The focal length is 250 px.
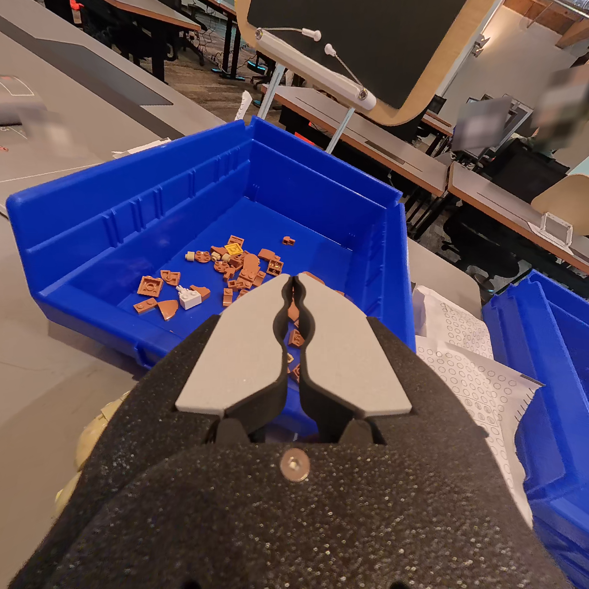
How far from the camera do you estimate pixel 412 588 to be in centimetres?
3.7

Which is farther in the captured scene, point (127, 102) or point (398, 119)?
point (127, 102)

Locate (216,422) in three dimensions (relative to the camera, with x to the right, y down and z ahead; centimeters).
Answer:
(-1.9, 3.2, 6.1)

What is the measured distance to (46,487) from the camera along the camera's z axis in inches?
5.08

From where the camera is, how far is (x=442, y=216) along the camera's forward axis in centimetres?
336.2

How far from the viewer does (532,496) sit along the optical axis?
20.0cm

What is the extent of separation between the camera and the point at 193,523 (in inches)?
1.65

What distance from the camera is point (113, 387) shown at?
166 mm

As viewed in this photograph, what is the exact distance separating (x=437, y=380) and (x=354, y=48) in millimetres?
446

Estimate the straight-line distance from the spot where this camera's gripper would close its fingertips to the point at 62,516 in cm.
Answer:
11.8

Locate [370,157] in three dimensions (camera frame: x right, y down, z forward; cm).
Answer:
(46.5, -83.9, 151.5)

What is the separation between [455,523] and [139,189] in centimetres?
22.6

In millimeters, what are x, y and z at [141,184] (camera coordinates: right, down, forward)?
(-110, -79, 178)

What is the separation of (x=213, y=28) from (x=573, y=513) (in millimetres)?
7341

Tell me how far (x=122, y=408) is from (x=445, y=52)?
18.24 inches

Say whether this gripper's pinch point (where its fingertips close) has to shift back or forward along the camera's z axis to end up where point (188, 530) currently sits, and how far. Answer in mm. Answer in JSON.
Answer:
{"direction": "back", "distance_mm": 103}

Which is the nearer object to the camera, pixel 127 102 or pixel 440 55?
pixel 440 55

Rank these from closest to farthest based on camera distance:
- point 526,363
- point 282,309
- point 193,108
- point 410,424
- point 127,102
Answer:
point 410,424
point 282,309
point 526,363
point 127,102
point 193,108

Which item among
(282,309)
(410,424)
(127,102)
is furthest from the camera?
(127,102)

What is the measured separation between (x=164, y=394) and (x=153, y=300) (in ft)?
0.543

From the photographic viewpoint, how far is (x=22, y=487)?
126mm

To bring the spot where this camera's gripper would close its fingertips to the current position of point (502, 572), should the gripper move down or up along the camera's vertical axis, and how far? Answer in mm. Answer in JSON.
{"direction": "down", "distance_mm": 52}

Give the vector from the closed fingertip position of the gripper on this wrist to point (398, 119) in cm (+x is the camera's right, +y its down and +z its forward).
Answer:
(14.4, -23.2, 19.7)

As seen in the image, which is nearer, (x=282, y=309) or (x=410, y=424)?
(x=410, y=424)

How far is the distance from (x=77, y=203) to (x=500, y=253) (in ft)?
7.042

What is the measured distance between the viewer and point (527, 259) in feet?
4.623

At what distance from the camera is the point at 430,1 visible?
0.954ft
